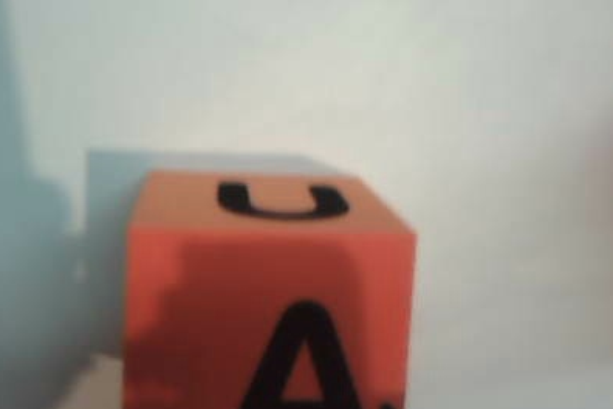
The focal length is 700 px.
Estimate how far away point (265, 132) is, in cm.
17.4
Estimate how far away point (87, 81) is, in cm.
17.0
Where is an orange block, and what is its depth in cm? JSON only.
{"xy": [267, 298], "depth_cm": 12.4}
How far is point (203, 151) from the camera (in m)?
0.17
